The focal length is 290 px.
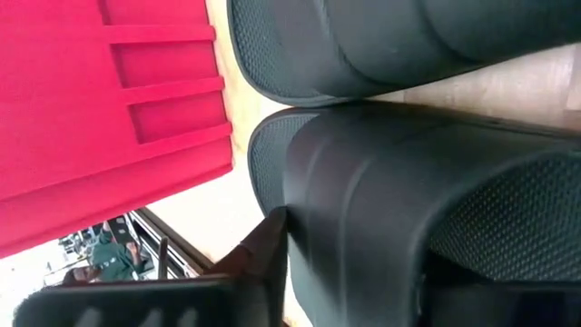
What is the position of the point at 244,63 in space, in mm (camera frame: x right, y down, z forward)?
(-24, -52, 147)

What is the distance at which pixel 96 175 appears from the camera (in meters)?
0.17

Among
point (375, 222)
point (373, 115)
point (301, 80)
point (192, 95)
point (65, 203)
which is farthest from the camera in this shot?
point (192, 95)

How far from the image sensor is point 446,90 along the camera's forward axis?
0.10 m

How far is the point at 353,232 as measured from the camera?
77mm

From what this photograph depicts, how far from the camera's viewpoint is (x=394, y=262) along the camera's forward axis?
0.07 metres

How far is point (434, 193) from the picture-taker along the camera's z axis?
0.06 meters

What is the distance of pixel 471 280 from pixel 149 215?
49.8 centimetres

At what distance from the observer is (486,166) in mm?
61

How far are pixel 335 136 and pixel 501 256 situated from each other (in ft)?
0.21

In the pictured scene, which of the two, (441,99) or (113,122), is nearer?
(441,99)

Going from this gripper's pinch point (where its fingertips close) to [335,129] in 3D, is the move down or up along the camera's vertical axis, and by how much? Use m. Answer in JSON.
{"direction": "up", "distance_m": 0.032}

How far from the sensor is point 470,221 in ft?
0.31

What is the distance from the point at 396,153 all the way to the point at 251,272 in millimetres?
46

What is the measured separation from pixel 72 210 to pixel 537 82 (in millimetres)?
216

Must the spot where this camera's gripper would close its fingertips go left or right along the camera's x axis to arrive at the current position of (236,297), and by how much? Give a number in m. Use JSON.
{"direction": "left", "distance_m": 0.018}

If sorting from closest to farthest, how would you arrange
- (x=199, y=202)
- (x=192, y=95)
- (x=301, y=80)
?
(x=301, y=80) < (x=192, y=95) < (x=199, y=202)

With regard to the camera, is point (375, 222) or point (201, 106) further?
point (201, 106)

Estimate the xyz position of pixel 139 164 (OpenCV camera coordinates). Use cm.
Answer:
(-9.5, -0.1, 18.2)

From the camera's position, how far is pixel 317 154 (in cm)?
9.8

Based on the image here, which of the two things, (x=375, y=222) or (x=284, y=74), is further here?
(x=284, y=74)

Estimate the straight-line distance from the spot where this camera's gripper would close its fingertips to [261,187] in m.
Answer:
0.06

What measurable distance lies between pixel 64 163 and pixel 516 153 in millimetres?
192

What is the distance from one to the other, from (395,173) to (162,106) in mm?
159

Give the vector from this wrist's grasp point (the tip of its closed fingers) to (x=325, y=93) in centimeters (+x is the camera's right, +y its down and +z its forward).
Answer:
(0.3, -4.8, 0.8)

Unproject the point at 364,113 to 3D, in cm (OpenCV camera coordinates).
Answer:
(2.5, -1.9, 10.3)

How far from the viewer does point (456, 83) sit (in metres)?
0.10
